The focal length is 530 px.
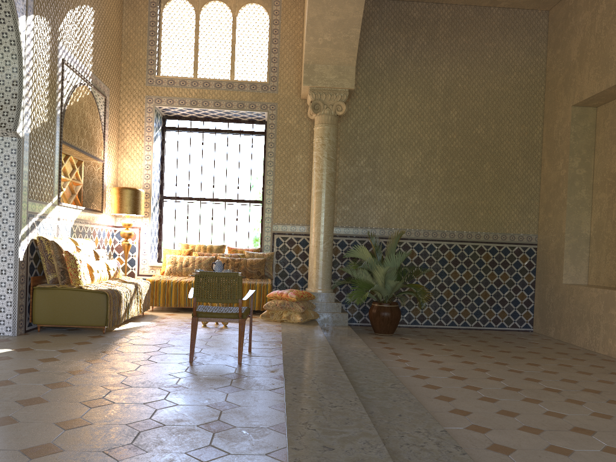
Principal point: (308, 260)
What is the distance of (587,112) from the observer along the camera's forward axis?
1255 cm

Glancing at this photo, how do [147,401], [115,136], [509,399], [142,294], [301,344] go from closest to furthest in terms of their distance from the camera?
[147,401]
[509,399]
[301,344]
[142,294]
[115,136]

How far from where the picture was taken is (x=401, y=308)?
13.8 m

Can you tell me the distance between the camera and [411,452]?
4.65 m

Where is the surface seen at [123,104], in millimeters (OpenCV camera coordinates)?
(-4598, -3872, 13238)

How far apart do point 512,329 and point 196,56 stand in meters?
10.8

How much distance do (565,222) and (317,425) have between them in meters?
10.2

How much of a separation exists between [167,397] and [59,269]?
15.3ft

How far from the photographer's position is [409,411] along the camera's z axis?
585 cm

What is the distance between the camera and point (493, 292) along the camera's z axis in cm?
1389

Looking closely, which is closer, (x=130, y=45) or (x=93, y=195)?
(x=93, y=195)

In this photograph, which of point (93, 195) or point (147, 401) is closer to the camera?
point (147, 401)

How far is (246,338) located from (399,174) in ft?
22.2

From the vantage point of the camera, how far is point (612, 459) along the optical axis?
17.0 feet

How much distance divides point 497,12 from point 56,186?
37.6ft

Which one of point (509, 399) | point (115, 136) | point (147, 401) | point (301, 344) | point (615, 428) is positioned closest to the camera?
point (147, 401)

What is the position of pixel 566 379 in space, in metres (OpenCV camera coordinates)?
(4.14, 1.91, 8.54)

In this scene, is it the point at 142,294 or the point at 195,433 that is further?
the point at 142,294

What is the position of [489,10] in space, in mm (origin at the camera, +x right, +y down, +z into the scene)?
(4685, -6442, 13713)

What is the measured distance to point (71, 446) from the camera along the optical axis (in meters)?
4.00

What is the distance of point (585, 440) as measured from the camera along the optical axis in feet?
18.7

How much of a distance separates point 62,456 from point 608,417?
242 inches

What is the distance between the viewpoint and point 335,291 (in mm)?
13654
